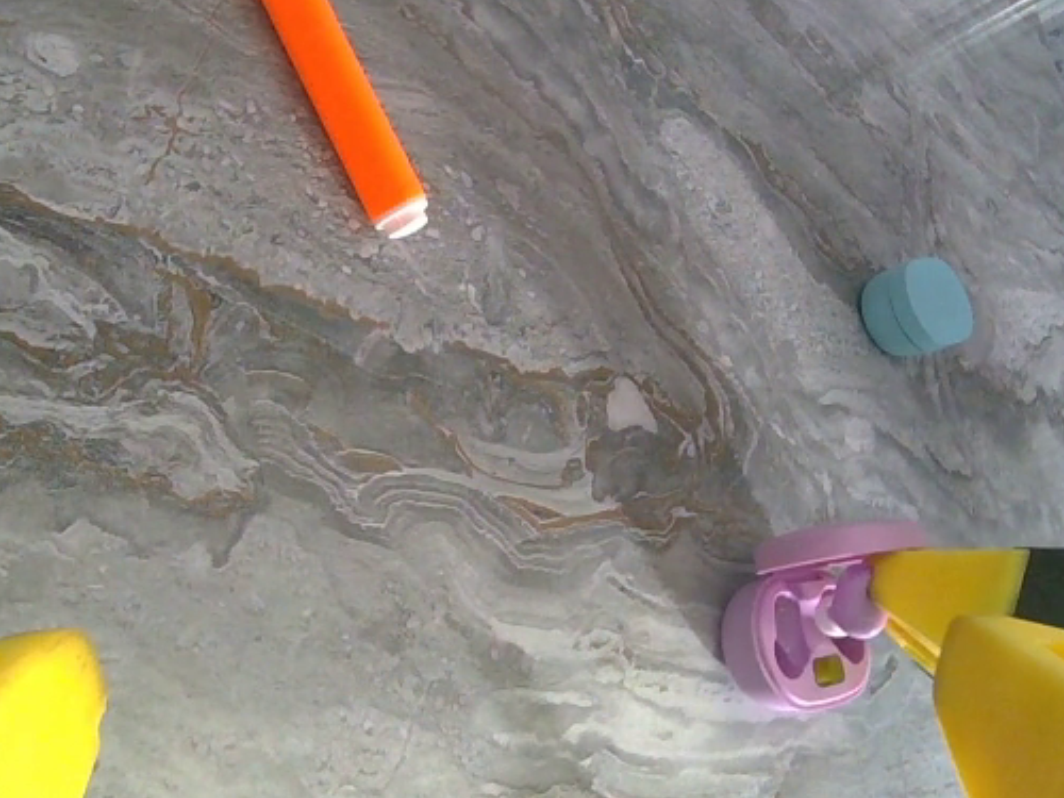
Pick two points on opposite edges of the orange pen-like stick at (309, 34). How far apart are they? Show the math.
Real span ≈ 1.5 cm
Edges: (286, 46), (338, 20)
Span in the image = √((338 - 286)² + (46 - 20)²) = 58 px
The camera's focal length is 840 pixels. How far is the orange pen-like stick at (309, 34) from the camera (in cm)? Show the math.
Distance = focal length · real span / span in the image = 840 · 1.5 / 58 = 21.7 cm
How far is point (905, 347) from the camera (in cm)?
36.3
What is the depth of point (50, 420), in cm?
16.2
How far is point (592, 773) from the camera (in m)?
0.215
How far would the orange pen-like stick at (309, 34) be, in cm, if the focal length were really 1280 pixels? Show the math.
Distance = focal length · real span / span in the image = 1280 · 1.5 / 58 = 33.1 cm
